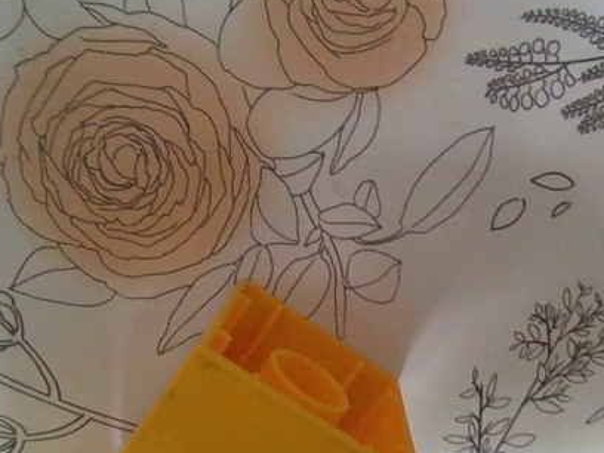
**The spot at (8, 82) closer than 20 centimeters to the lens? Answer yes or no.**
Yes

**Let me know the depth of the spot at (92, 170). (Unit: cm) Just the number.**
9.3

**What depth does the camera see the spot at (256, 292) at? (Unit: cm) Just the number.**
9.3

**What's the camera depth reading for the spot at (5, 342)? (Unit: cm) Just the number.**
9.9

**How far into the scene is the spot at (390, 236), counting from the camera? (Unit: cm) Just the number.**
9.2

